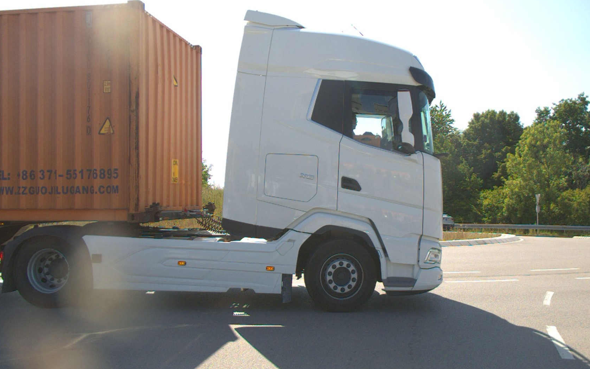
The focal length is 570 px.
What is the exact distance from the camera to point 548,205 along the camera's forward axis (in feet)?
150

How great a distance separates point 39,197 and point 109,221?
1.08 meters

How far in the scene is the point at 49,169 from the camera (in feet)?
26.2

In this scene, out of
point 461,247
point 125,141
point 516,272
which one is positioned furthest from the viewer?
point 461,247

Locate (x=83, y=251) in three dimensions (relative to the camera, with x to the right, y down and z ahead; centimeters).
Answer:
(-288, 87, 780)

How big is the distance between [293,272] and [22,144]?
4166mm

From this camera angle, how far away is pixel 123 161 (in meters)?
8.09

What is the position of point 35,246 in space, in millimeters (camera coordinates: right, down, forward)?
(-3552, 816, 7879)

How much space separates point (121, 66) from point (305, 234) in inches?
136

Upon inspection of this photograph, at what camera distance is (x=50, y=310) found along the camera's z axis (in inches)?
306

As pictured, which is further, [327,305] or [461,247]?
[461,247]

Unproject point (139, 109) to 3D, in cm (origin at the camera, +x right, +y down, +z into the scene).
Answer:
(-230, -107, 851)

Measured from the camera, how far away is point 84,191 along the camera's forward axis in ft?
25.8

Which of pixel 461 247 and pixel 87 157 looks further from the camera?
pixel 461 247

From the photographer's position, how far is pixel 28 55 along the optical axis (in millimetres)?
8076

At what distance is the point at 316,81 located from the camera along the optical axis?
7.63 meters

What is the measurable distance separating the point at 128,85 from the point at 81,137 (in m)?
0.96

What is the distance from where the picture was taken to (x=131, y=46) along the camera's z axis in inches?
330

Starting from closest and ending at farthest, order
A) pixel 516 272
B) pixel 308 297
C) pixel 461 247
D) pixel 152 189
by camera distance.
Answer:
pixel 308 297 → pixel 152 189 → pixel 516 272 → pixel 461 247

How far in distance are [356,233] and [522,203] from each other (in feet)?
137

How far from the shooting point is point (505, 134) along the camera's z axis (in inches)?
2618

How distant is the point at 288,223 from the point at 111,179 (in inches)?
98.0
